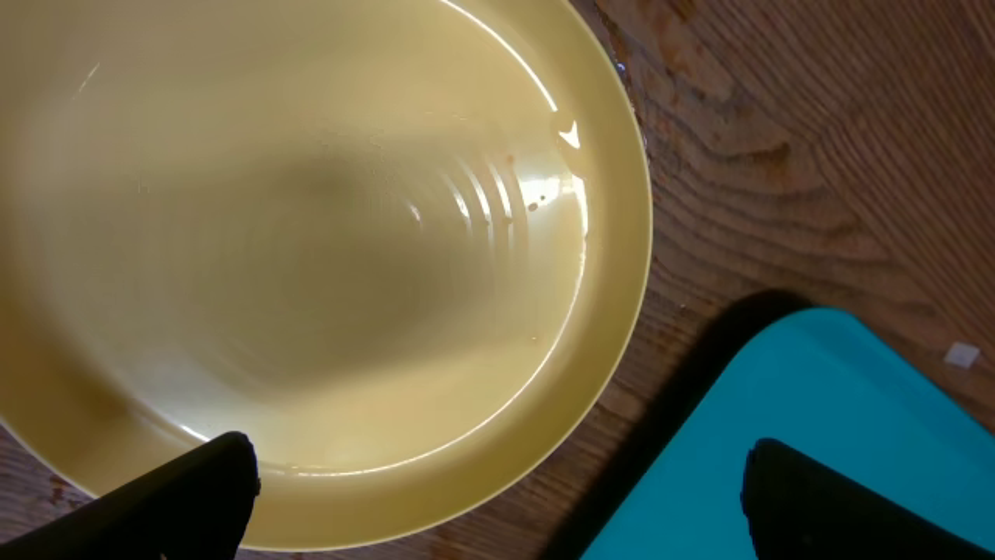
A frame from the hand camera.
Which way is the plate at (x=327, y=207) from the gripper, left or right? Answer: That's left.
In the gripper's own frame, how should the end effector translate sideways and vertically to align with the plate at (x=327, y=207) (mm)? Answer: Move the gripper 54 millimeters to the left and 23 millimeters up.
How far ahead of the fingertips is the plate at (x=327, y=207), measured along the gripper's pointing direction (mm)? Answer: Something like 84 millimeters.
